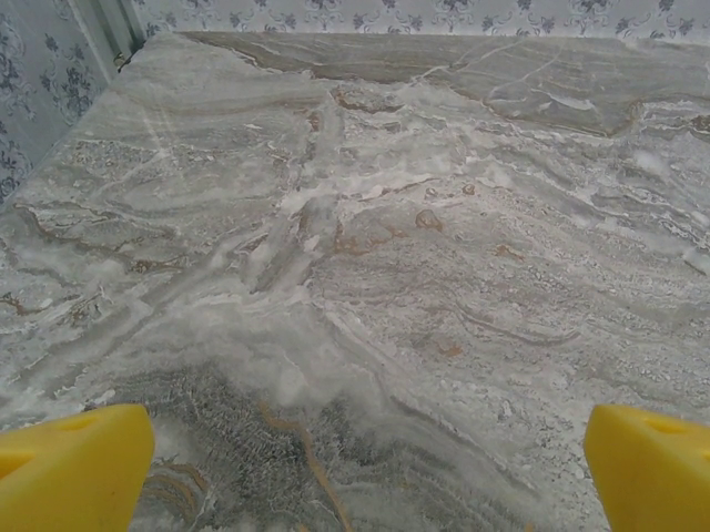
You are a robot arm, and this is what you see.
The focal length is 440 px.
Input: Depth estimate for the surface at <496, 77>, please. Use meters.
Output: approx. 0.317 metres
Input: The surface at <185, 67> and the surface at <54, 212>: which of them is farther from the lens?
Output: the surface at <185, 67>
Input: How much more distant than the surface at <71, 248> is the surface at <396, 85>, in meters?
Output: approx. 0.094 metres
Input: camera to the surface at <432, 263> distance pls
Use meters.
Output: approx. 0.207 metres
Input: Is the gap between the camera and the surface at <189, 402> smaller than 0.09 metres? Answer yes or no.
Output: no
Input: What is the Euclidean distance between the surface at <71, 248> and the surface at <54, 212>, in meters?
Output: approx. 0.034 metres
